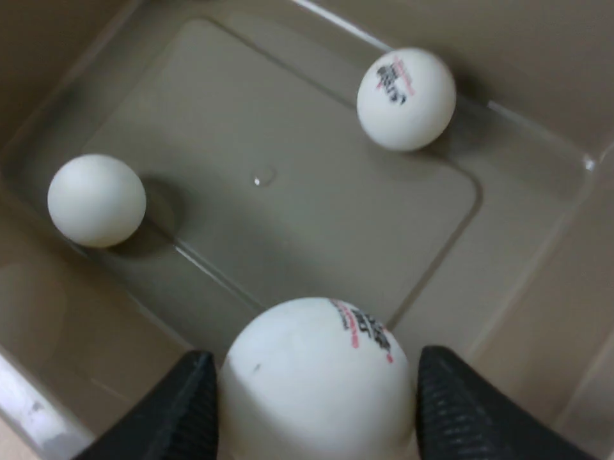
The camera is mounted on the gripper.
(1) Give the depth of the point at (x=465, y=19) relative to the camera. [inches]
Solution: 9.3 inches.
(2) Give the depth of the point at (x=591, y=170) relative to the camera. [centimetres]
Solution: 24.1 centimetres.
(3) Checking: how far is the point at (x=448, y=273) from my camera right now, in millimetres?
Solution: 241 millimetres.
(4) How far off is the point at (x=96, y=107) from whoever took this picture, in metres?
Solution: 0.293 metres.
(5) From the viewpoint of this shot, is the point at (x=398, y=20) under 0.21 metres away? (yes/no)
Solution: No.
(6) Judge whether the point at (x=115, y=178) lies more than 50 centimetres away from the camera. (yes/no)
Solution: No.
